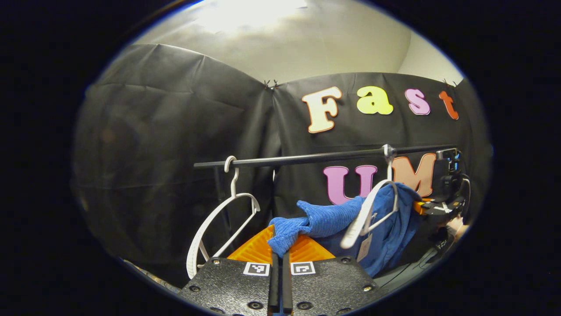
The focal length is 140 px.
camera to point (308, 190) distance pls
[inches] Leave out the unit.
32.8
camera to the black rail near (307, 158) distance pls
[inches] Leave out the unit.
9.9
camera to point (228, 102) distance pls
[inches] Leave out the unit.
24.5
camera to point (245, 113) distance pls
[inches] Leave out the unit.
28.5
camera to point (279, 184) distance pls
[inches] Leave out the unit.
36.5
